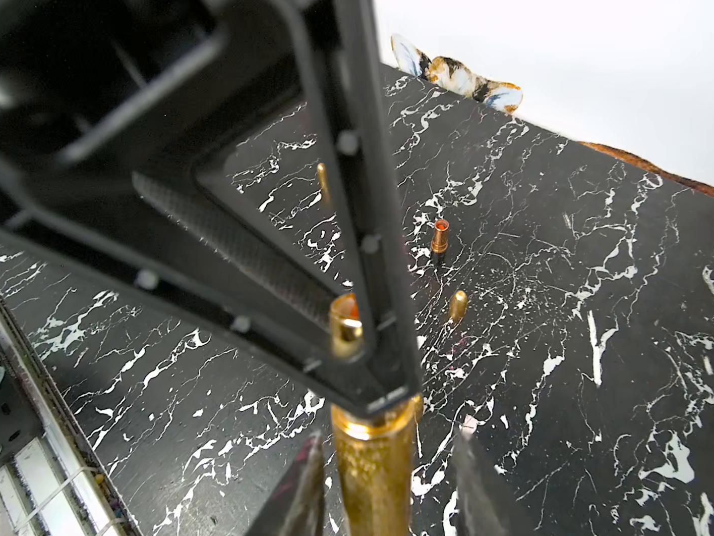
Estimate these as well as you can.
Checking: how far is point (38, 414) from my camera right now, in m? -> Roughly 0.403m from the viewpoint.
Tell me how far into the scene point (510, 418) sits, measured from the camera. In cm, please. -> It's about 32.6cm away.
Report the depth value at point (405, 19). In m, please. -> About 0.606m.
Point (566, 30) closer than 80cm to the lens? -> Yep.
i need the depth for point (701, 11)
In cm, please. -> Estimated at 33.9cm.
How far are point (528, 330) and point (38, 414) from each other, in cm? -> Straight line: 53.9cm.
